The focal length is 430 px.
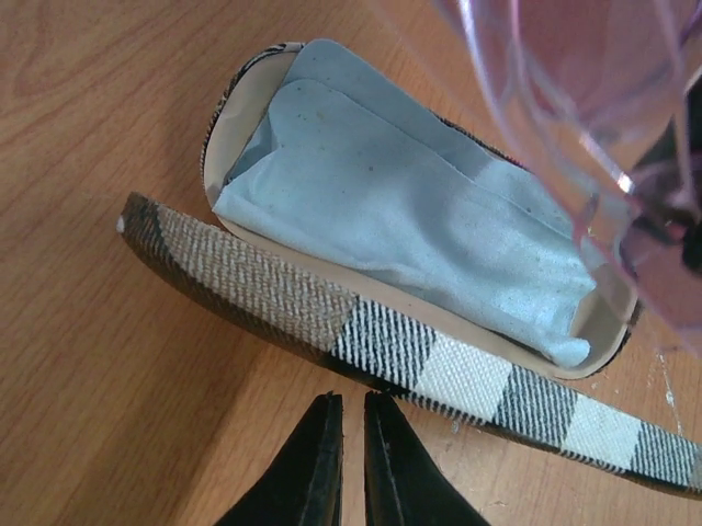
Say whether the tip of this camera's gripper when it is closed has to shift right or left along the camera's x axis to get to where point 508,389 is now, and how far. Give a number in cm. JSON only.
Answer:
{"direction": "right", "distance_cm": 2.7}

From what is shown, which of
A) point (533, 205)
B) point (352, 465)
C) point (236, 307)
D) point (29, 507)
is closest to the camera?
point (236, 307)

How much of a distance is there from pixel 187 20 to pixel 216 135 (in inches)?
2.36

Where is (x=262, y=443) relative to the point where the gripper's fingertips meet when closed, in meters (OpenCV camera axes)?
(-0.026, 0.016, 0.027)

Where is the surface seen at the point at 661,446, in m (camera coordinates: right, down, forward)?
(0.064, 0.037, 0.087)

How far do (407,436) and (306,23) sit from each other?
159mm

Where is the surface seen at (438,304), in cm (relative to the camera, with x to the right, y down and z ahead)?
(2.9, 1.3, 13.8)

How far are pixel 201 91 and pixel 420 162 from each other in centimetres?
7.8

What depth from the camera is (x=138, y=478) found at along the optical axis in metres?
0.109

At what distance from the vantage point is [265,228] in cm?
12.2

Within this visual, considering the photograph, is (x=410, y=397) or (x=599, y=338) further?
(x=599, y=338)

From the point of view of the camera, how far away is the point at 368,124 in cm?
14.1

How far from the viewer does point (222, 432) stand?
11.9 cm

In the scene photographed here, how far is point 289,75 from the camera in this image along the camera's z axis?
5.11 inches

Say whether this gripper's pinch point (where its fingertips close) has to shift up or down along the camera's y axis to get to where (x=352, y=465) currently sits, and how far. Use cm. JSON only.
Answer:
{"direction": "down", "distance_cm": 2.6}

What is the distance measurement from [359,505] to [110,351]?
8.4cm

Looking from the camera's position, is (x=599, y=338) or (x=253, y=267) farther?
(x=599, y=338)

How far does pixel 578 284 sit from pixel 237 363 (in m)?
0.126

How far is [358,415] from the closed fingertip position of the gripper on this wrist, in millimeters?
41

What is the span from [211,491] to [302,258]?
0.068m

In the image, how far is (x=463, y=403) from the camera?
73 mm

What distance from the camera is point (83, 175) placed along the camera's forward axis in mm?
123

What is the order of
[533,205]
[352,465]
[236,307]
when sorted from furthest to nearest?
[533,205] → [352,465] → [236,307]

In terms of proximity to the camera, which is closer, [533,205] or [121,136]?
[121,136]

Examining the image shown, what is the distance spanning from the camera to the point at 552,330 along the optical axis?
0.159m

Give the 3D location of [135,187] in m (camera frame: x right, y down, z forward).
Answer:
(-0.063, -0.023, 0.128)

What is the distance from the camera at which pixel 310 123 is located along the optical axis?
136 mm
